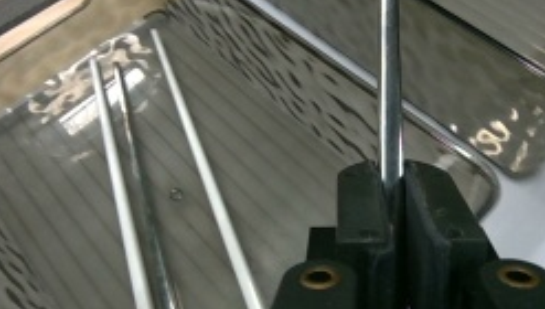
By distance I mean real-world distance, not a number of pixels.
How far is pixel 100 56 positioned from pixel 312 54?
0.182 meters

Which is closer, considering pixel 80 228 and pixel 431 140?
pixel 431 140

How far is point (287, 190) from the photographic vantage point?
0.807 feet

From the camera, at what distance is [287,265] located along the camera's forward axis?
22.5 cm

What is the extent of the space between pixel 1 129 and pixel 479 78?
27.3 centimetres

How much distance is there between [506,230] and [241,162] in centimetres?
13.9

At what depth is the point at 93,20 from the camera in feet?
1.051

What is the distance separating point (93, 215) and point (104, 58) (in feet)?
0.365

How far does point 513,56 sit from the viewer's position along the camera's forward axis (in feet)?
0.562

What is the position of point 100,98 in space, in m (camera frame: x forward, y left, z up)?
(0.306, 0.100, 0.033)

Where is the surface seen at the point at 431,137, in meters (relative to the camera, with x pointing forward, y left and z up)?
(0.163, -0.056, 0.006)

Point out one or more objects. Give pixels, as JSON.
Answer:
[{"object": "thin steel chopstick", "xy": [389, 36]}]

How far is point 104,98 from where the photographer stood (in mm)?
305

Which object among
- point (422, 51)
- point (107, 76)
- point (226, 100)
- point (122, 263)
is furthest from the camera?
point (107, 76)

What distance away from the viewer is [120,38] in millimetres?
331

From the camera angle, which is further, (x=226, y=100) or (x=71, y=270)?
(x=226, y=100)

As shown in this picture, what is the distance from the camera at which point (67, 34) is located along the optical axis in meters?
0.316

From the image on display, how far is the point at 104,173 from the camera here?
10.89 inches
